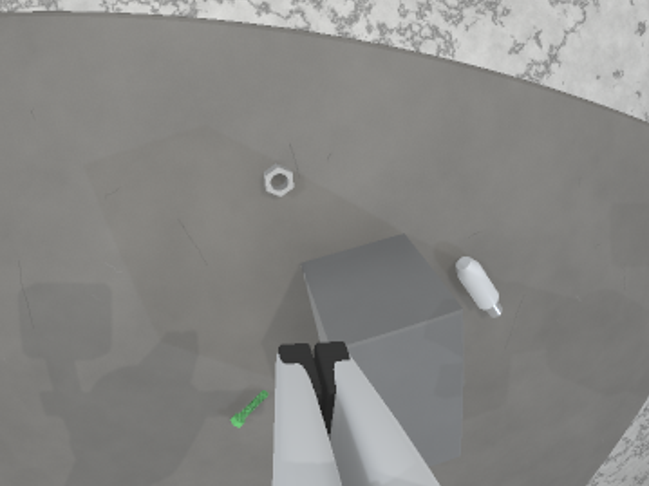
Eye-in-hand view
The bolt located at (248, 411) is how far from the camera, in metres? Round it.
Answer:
0.30
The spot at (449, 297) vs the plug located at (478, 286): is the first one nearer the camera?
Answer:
Yes.
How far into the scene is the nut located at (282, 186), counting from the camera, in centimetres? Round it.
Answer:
24
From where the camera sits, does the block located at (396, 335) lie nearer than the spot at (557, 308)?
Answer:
Yes.
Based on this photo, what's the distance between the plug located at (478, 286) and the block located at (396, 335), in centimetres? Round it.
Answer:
10
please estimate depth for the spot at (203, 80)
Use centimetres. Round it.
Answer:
21
